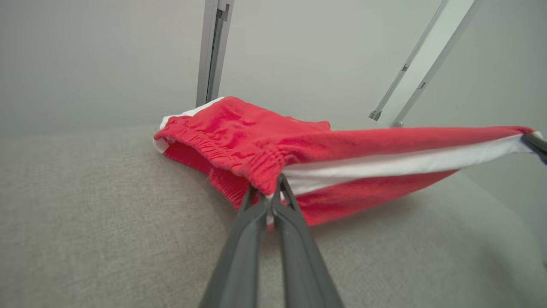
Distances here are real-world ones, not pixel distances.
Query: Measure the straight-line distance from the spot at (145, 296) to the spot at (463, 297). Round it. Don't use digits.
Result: Twenty-eight centimetres.
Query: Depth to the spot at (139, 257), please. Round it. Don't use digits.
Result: Fourteen centimetres.
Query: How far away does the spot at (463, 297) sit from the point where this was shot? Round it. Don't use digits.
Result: Nineteen centimetres.
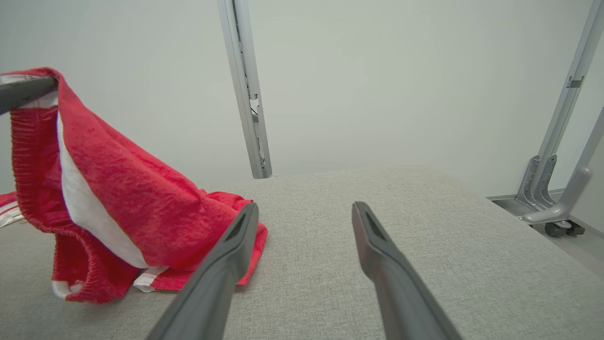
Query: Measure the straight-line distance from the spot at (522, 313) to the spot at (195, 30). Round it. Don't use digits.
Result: Seventy-eight centimetres.
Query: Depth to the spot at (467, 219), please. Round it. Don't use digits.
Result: Thirty-one centimetres.
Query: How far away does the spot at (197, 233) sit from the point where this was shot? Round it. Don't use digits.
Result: Twenty-three centimetres.
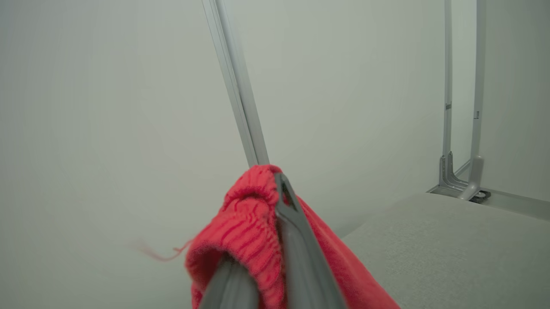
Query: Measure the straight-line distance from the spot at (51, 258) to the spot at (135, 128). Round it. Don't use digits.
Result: Thirty-three centimetres.
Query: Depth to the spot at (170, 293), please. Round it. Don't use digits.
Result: Fifty-six centimetres.
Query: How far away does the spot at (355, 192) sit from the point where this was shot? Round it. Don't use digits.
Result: Eighty-one centimetres.
